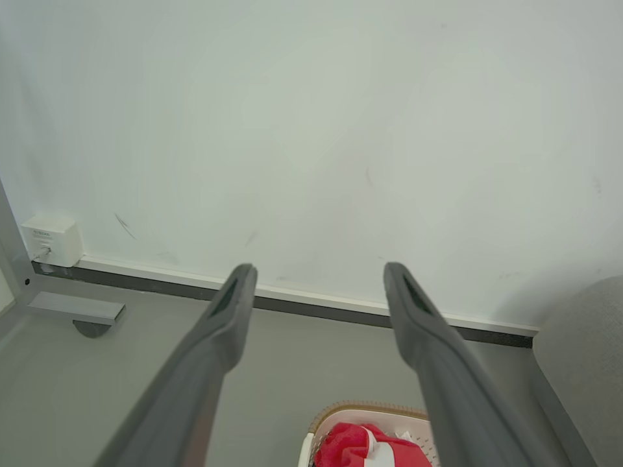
Operator: Does the camera see point 568,429 from a shorter distance than point 150,427?
A: No
B: Yes
Robot: A: No
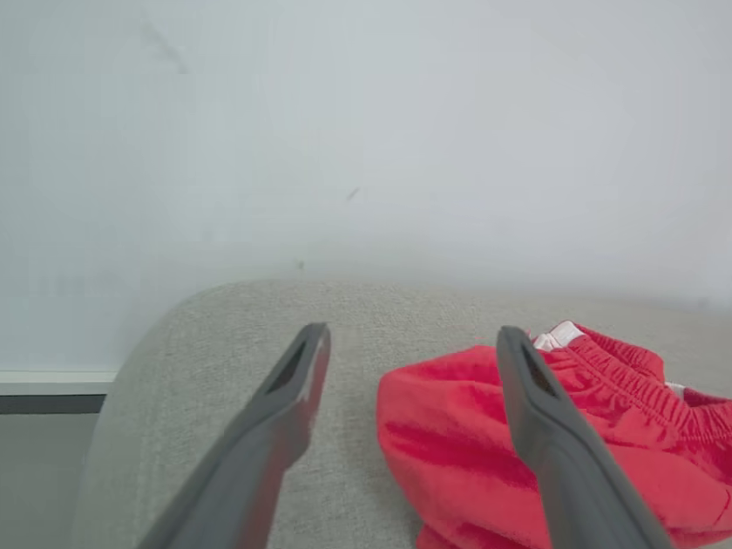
Operator: Does the camera see the seat located at 209,355 from a shorter distance than point 6,403?
A: Yes
B: No
Robot: A: Yes
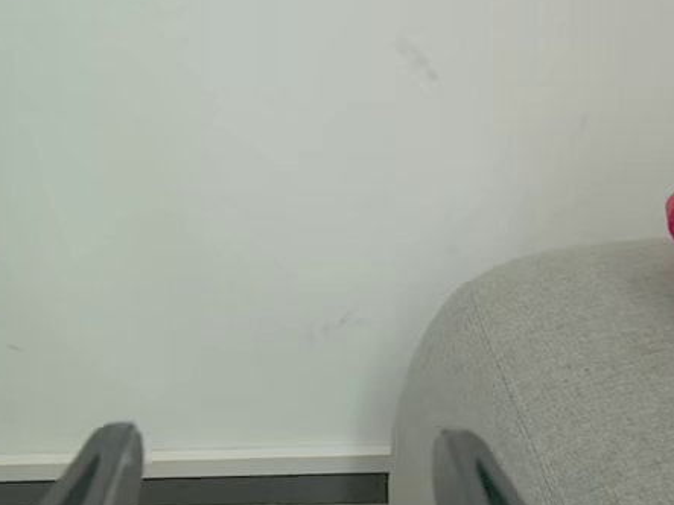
Operator: Does the camera see point 408,122 from a shorter distance than point 340,457?
A: No
B: Yes
Robot: B: Yes
